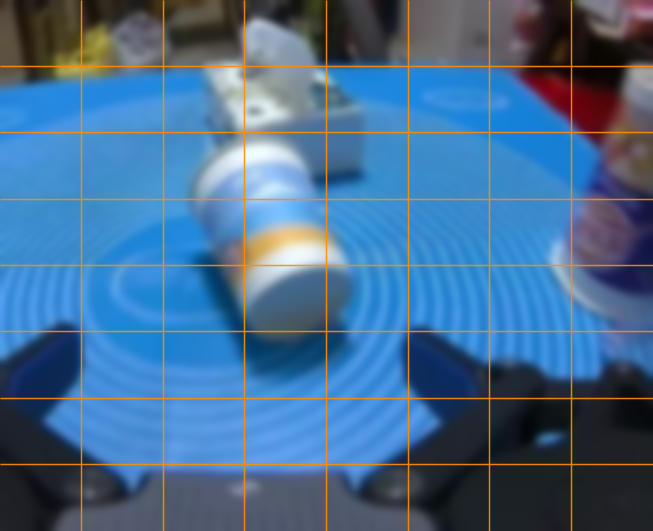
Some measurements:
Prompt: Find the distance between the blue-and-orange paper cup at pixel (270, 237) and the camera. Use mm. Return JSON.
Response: {"answer_mm": 215}

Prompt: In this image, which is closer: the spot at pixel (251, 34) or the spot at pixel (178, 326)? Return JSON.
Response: {"answer": "spot at pixel (178, 326)"}

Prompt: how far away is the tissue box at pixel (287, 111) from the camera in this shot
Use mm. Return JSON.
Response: {"answer_mm": 315}

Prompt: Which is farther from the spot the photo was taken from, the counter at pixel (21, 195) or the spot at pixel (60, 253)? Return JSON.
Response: {"answer": "counter at pixel (21, 195)"}

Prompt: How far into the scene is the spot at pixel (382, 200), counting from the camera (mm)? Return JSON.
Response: {"answer_mm": 332}

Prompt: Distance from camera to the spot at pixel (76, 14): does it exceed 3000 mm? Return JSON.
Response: {"answer": false}

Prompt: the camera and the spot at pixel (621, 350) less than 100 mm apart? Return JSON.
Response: {"answer": false}

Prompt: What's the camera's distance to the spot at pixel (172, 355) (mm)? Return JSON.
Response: {"answer_mm": 226}

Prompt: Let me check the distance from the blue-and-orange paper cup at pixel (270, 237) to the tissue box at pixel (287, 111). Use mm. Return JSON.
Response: {"answer_mm": 130}

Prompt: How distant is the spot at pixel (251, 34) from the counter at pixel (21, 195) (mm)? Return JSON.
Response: {"answer_mm": 199}

